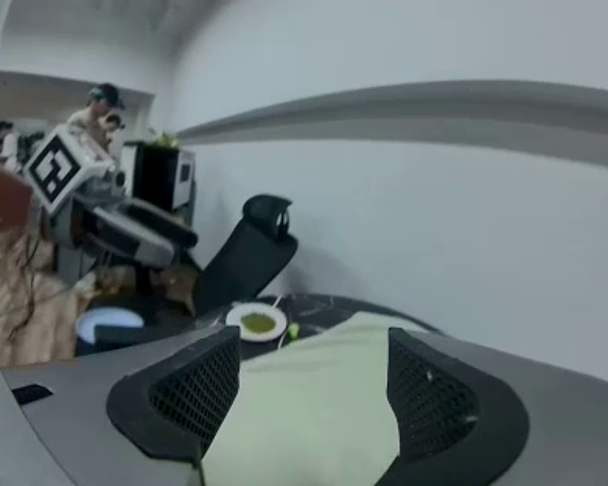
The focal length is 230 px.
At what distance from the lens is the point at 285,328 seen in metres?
0.600

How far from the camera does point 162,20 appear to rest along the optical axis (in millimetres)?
2196

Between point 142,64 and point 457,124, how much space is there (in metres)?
4.072

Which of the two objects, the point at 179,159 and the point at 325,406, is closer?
the point at 325,406

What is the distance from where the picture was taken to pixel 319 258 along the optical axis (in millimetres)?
1141

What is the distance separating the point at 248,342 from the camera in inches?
20.77

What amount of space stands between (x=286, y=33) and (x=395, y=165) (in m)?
0.925

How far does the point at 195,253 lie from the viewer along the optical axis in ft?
7.830

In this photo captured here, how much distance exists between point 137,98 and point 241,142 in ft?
9.233

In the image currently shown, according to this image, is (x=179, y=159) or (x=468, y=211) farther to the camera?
(x=179, y=159)

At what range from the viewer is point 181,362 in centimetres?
6.5

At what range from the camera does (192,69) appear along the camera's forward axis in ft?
6.417

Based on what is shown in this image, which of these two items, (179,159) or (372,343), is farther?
(179,159)

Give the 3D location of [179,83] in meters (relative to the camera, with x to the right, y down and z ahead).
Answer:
(-1.501, -1.883, 2.226)

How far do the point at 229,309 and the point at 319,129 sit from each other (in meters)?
0.883

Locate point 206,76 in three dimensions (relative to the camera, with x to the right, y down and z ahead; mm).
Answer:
(-878, -1458, 1687)

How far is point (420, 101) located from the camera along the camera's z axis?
692mm

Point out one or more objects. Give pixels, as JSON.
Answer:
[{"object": "towel", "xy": [305, 444]}]
